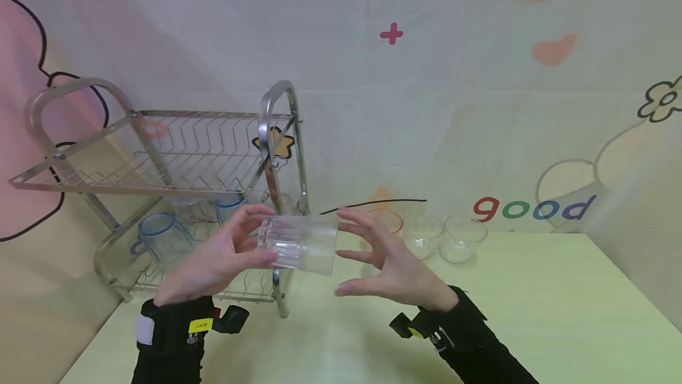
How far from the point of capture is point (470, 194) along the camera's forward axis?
0.61m

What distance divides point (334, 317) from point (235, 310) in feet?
0.74

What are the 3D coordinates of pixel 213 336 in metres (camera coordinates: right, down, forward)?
(-0.217, 0.281, 0.480)

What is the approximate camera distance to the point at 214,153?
0.48m

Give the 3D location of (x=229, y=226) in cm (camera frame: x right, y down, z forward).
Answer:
(-12.7, 4.5, 32.5)

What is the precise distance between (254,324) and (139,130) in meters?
0.45

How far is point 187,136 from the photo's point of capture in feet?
1.62

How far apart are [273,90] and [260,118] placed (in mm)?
46

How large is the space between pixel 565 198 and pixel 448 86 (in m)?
0.41

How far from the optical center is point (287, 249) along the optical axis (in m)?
0.33

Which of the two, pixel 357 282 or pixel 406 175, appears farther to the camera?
pixel 406 175

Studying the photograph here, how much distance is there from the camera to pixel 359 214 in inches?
12.67

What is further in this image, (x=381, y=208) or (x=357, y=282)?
(x=381, y=208)

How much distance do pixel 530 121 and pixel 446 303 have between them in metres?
0.42

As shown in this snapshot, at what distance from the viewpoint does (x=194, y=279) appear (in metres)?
0.30

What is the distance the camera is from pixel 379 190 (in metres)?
0.61

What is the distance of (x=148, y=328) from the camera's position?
0.937ft

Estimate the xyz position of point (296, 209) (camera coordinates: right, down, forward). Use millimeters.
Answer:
(-86, 40, 587)

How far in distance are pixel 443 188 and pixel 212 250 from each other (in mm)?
491

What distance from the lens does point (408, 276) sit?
311mm
